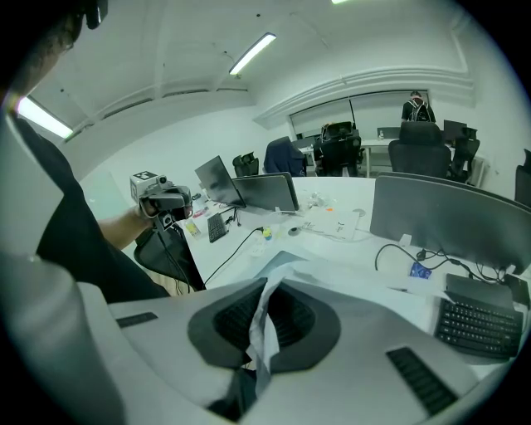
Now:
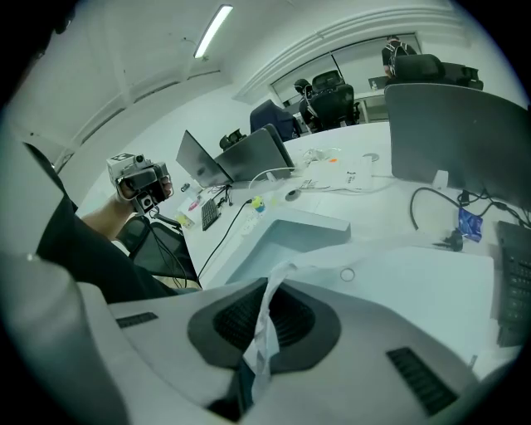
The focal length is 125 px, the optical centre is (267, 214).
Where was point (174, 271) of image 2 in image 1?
[175, 274]
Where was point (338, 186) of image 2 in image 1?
[329, 232]
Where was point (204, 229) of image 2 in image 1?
[211, 241]
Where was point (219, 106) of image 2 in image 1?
[238, 124]
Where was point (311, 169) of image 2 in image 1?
[312, 213]
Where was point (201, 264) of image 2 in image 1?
[207, 274]
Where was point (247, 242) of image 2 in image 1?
[258, 263]
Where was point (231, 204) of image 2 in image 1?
[239, 225]
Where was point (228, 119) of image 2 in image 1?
[245, 138]
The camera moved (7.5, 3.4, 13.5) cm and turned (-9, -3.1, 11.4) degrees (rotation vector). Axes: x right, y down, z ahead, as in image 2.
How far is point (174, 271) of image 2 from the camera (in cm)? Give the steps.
In image 1: (175, 274)
Lens distortion: too large to triangulate
Depth ≈ 61.7 cm
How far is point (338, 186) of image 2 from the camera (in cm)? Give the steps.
In image 1: (329, 232)
Lens distortion: too large to triangulate
Depth ≈ 36.6 cm
